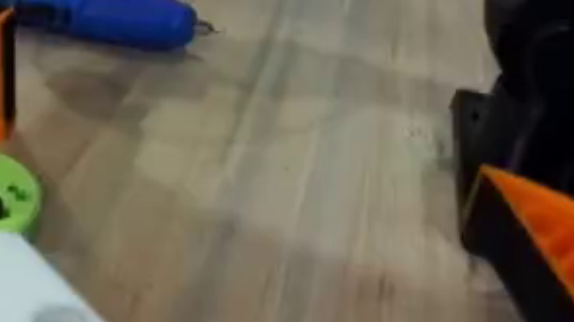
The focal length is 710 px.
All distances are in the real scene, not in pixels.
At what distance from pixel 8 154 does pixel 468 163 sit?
1.024ft

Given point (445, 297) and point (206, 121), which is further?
point (206, 121)

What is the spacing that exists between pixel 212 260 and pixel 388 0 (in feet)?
1.520

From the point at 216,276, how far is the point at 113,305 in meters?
0.062

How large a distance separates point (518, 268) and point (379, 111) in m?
0.398

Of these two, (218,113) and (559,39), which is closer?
(559,39)

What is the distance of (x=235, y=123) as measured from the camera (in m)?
0.523

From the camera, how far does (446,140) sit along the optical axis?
0.566 meters

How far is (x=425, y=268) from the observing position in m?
0.439

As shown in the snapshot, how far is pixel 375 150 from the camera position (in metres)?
0.531

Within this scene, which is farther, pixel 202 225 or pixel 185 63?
pixel 185 63

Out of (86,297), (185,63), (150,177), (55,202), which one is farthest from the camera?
(185,63)

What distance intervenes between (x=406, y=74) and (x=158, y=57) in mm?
216

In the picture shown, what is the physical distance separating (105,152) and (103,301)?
13.2 cm

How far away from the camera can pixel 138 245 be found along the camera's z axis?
39.5cm

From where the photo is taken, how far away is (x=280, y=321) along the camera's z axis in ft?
1.233

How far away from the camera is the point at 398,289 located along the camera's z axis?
41.8 cm

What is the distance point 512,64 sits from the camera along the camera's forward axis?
0.456 metres

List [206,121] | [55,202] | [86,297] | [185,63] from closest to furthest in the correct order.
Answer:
[86,297] < [55,202] < [206,121] < [185,63]

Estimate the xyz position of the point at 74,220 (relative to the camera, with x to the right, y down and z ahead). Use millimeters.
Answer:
(-123, 35, 399)

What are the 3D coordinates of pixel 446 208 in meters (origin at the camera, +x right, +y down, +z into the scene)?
(0.102, 0.031, 0.492)

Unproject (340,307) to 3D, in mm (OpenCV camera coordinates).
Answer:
(27, 79, 395)

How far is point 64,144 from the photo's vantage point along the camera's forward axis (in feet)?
1.493
